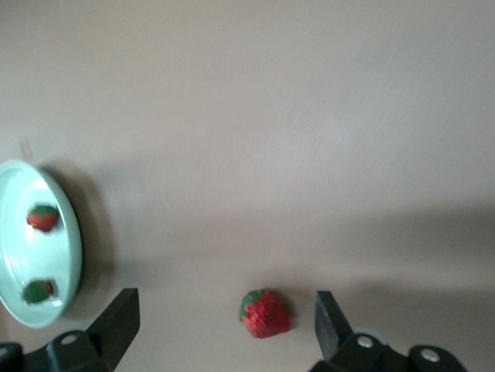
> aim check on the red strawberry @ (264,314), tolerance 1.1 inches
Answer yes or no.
No.
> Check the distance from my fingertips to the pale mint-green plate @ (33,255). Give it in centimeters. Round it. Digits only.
35
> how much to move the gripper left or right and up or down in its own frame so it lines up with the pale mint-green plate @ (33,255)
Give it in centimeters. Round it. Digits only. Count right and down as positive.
-27, 5
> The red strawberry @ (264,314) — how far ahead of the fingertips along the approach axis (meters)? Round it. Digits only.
0.05
